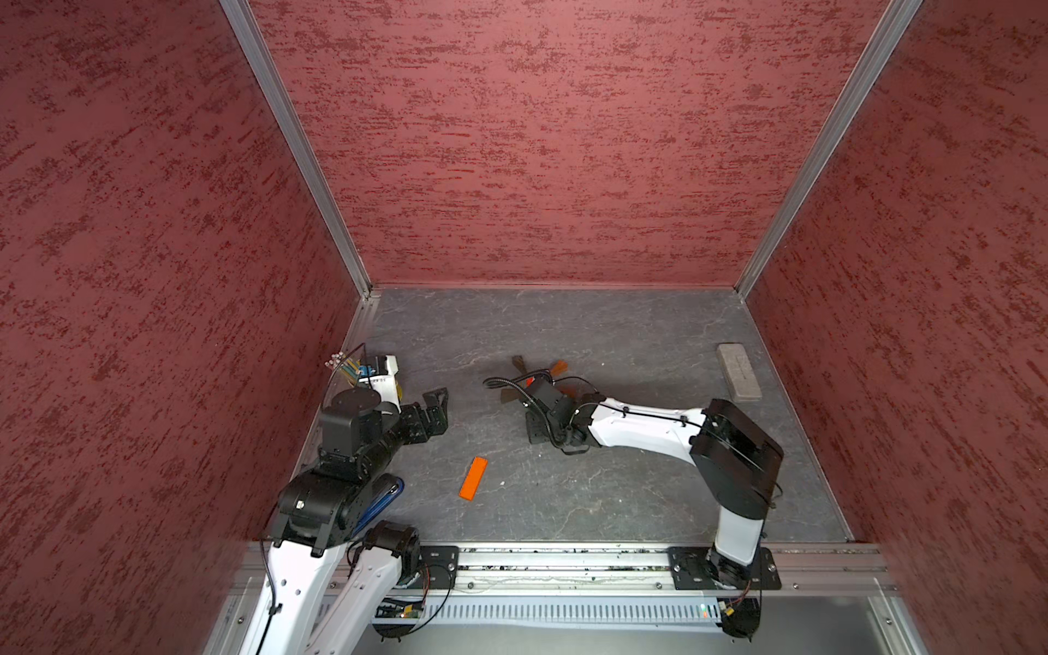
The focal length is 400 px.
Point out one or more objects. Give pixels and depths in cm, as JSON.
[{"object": "orange flat block", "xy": [477, 469], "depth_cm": 87.2}, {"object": "grey rectangular eraser block", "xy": [733, 356], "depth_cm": 103.7}, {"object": "blue stapler", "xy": [373, 513], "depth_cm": 80.7}, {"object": "aluminium base rail", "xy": [478, 565], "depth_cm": 76.9}]
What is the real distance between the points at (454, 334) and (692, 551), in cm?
76.6
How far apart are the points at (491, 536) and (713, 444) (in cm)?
51.9
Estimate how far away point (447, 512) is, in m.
0.82
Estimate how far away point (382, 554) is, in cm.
63.4
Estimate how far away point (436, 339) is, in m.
1.11
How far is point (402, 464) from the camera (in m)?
0.89
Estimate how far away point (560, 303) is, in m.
1.20
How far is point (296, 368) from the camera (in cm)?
92.2
